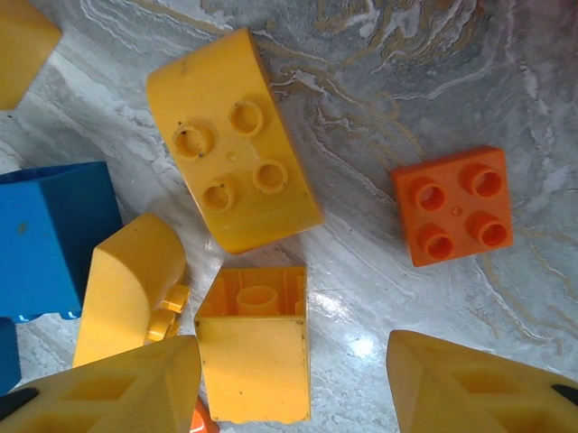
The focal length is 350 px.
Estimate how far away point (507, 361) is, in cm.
7.1
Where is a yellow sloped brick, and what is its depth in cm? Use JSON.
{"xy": [230, 185], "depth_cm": 9.7}
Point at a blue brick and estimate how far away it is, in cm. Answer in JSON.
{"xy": [45, 238], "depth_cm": 9.3}
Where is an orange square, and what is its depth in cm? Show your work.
Location: (453, 206)
Endpoints: (401, 218), (509, 193)
Apparent size = sqrt((509 - 401)^2 + (218 - 193)^2) = 111 px
Physical size ≈ 3.2 cm
Depth = focal length * physical size / apparent size = 350 * 3.2 / 111 = 10.1 cm
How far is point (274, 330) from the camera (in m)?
0.098
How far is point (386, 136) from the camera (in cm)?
11.1
